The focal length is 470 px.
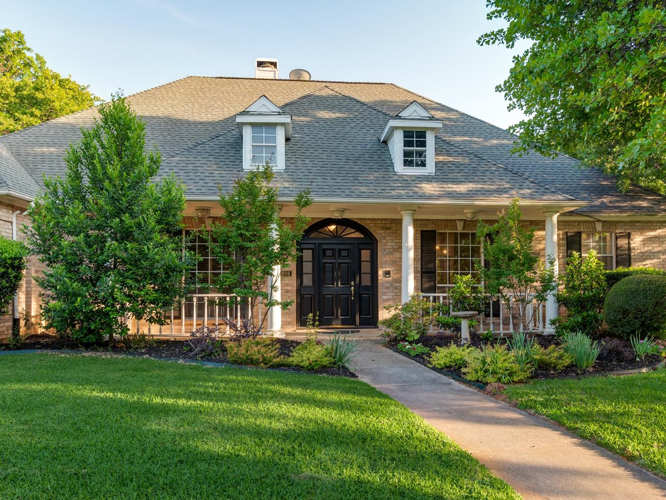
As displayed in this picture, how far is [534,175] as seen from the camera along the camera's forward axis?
13.4 metres

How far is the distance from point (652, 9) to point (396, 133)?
602 cm

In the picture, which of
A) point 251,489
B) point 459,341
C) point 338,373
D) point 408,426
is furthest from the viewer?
point 459,341

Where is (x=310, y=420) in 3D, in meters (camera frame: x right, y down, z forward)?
(-0.24, 1.64, 4.55)

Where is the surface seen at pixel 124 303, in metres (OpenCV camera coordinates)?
(-3.83, 0.98, 8.24)

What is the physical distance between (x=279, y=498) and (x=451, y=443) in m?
1.85

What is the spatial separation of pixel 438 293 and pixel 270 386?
6851mm

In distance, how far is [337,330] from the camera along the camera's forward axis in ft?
37.4

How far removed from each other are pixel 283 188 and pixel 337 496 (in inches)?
305

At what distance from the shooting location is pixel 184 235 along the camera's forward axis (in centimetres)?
1043

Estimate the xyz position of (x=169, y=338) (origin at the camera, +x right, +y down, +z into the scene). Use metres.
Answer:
(-3.40, 1.82, 9.37)

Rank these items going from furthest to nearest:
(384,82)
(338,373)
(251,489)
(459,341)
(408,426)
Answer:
(384,82), (459,341), (338,373), (408,426), (251,489)

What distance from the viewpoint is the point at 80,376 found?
592 cm

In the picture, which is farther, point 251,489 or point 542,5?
point 542,5

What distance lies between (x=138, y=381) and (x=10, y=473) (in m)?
2.73

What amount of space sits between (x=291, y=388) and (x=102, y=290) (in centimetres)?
406

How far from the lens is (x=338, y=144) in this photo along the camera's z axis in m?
11.9

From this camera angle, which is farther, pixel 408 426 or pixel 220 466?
pixel 408 426

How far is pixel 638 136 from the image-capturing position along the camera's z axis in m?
6.47

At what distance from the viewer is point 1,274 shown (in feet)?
25.8

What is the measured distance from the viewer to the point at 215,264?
11.7 m

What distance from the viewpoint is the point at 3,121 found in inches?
718

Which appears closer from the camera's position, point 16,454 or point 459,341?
point 16,454
